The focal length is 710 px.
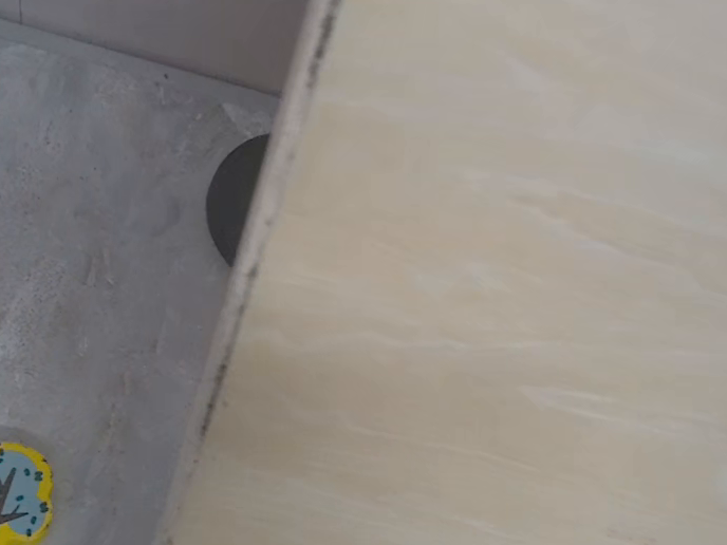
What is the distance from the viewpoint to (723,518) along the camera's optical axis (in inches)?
7.82

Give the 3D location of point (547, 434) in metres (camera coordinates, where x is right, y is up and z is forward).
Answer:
(0.041, -0.036, 0.172)

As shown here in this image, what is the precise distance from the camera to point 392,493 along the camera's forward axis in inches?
6.93

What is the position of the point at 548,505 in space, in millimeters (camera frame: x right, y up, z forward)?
(45, -56, 187)

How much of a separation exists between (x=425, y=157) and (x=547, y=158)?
0.070 feet

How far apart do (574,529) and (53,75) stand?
16.22 inches

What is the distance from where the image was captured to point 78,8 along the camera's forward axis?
0.483 meters

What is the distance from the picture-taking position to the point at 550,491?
0.603 feet

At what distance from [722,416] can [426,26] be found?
0.377ft

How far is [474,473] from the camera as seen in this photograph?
6.93 inches

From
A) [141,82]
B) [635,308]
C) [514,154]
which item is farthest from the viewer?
[141,82]

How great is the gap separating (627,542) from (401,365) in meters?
0.091

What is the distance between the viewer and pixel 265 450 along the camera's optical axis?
0.162 meters

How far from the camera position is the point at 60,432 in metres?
0.345

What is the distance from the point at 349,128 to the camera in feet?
0.402

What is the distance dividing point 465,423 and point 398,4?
0.090 m

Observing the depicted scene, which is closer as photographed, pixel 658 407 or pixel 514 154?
pixel 514 154

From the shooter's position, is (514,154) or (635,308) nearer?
(514,154)

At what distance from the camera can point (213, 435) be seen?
0.513 ft

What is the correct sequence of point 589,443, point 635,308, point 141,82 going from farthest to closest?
point 141,82 → point 589,443 → point 635,308

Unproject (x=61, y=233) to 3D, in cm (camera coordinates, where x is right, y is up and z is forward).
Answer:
(-18.2, 2.1, 40.1)

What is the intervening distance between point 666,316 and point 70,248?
0.337 metres
